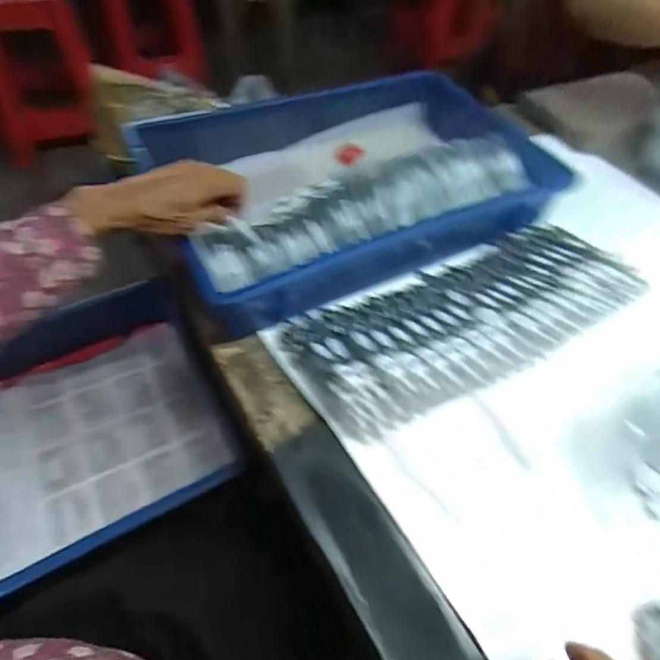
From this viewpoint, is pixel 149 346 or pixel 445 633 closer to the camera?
pixel 445 633

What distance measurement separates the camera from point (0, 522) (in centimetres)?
49.2

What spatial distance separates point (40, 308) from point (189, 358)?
0.28m

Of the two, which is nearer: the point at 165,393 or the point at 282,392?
the point at 282,392

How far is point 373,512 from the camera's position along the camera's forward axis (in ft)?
1.11

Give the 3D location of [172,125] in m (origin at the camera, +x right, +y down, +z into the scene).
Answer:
(-0.180, -0.234, 0.530)

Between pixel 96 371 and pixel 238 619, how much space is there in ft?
1.24

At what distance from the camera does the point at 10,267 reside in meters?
0.31

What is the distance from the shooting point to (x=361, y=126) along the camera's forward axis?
67.1cm

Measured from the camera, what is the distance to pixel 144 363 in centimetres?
60.8

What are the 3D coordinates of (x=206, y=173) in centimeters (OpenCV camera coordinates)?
(-10.5, -13.2, 39.3)

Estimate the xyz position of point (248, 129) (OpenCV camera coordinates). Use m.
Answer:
(-0.101, -0.251, 0.579)

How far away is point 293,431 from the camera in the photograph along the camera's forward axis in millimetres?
380

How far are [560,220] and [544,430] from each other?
0.36 m

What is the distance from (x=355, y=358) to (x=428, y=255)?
7.03 inches

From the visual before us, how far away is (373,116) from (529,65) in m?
0.89

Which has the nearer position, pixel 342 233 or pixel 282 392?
pixel 282 392

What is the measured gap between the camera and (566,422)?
0.39 metres

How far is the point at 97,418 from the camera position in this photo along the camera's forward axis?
569 mm

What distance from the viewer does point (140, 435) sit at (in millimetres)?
555

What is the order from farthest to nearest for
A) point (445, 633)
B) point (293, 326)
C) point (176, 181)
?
point (293, 326) > point (176, 181) > point (445, 633)

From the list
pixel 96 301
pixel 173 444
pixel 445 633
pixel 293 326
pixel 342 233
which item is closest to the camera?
pixel 445 633

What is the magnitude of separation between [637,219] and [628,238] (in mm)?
28
